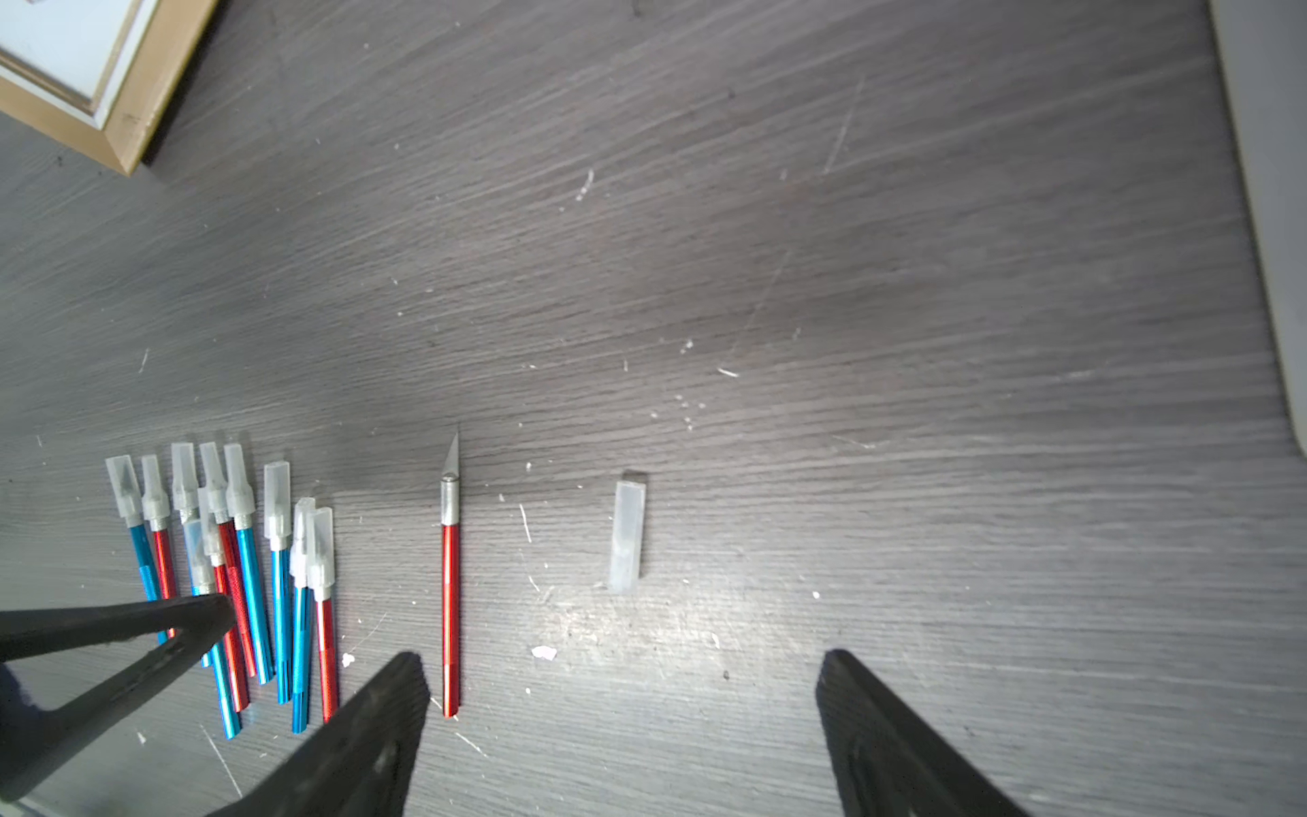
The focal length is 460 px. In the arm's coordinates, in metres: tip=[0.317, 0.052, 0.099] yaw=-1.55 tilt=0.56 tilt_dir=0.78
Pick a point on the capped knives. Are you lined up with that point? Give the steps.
Capped knives: at (233, 566)
Spot straight below the gripper: (725, 538)
Error right in the image: about -0.299 m
Error up in the image: about -0.053 m
Image right, in the arm's axes = (cos(yaw), sin(yaw)) = (cos(-1.55), sin(-1.55)) = (0.021, -1.000)
Image up, in the arm's axes = (-sin(yaw), cos(yaw)) = (1.000, 0.021)
Move = error right * image right + error up * image up = -0.299 * (0.021, -1.000) + (-0.053) * (1.000, 0.021) = (-0.059, 0.298) m
Target = tip + move = (0.317, 0.052) + (-0.059, 0.298) = (0.258, 0.350) m
Distance to move = sqrt((-0.059)^2 + 0.298^2) = 0.304 m
Lined up (within 0.02 m)? 0.304 >= 0.02, so no
